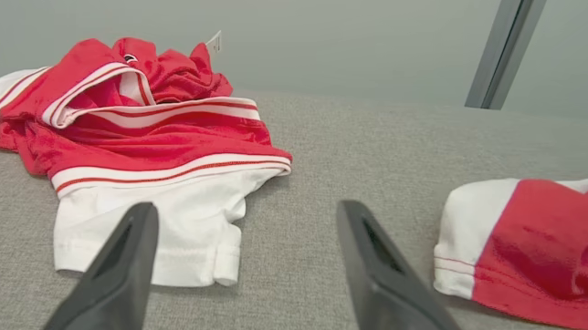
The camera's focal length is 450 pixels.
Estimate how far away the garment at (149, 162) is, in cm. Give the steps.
Actual size ≈ 15.9 cm
Edges: (57, 212), (255, 105)
Size in pixels = sqrt((255 - 57)^2 + (212 - 105)^2) = 225 px
Depth = focal length * actual size / size in pixels = 450 * 15.9 / 225 = 31.8 cm
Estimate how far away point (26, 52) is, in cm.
74.9
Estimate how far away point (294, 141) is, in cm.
34.5
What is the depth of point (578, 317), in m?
0.21
